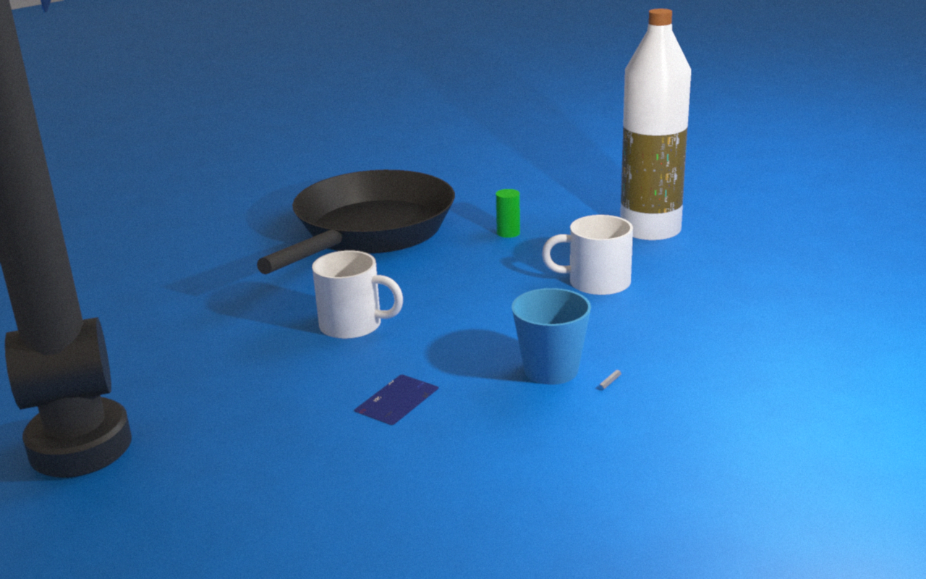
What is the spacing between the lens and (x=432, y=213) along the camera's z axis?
5.206ft

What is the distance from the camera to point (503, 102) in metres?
2.088

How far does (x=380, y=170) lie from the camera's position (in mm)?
1643

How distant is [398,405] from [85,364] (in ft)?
1.061

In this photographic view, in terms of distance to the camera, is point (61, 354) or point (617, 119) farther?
point (617, 119)

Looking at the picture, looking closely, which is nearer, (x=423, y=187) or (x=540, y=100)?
(x=423, y=187)

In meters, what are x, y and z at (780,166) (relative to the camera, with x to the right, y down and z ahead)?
(0.521, -0.201, 1.714)

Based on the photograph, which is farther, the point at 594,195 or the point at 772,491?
the point at 594,195

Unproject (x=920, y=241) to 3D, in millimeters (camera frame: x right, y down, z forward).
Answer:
(632, -66, 1441)

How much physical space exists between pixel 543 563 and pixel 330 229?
681 millimetres

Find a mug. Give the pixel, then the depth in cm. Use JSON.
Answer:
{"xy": [351, 294], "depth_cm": 123.7}

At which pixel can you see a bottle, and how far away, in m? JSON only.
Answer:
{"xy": [655, 132], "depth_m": 1.408}

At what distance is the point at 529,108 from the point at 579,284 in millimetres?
783

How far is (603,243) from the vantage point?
1.305 metres

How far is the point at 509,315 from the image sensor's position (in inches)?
51.05

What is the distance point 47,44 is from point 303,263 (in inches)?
63.27

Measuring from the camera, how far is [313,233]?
149.1cm

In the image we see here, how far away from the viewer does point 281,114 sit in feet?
6.800

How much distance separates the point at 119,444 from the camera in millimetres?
1053
